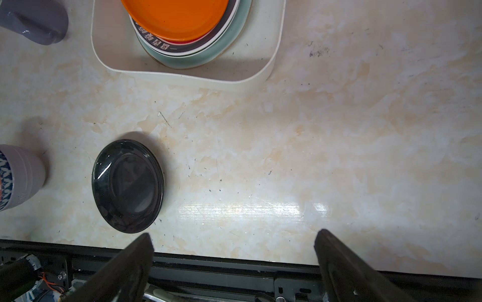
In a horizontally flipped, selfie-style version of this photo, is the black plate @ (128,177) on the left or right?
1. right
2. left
1

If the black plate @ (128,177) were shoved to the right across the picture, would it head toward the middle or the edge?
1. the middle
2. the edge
1

